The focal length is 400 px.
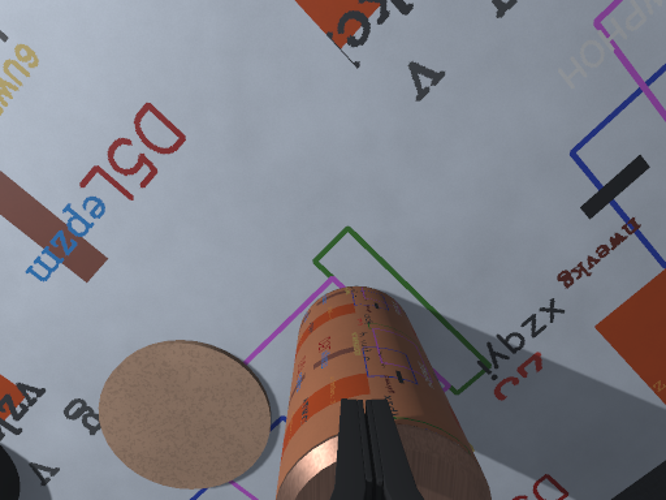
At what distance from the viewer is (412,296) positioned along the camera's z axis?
22.8cm

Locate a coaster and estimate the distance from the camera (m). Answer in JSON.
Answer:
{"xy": [185, 414], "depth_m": 0.240}

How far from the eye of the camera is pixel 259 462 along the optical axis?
0.836ft

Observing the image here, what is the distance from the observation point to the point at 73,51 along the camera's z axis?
192mm

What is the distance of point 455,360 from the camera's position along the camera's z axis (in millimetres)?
239

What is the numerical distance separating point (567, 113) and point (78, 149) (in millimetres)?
252

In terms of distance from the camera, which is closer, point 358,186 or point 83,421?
point 358,186

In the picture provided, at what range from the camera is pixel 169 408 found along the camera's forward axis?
9.39 inches

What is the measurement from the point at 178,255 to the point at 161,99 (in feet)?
0.27

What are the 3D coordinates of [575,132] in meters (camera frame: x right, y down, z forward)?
(0.126, -0.061, 0.206)

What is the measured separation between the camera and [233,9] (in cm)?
18.8

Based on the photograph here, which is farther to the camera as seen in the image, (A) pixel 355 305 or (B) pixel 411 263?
(B) pixel 411 263

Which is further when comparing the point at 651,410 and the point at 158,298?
the point at 651,410

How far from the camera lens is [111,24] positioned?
189 mm

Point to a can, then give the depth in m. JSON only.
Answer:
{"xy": [368, 365], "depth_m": 0.141}

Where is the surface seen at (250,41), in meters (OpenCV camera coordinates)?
(-0.040, -0.101, 0.192)

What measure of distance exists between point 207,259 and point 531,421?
223 mm

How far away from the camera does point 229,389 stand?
0.24 meters

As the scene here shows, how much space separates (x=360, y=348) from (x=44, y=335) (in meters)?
0.19
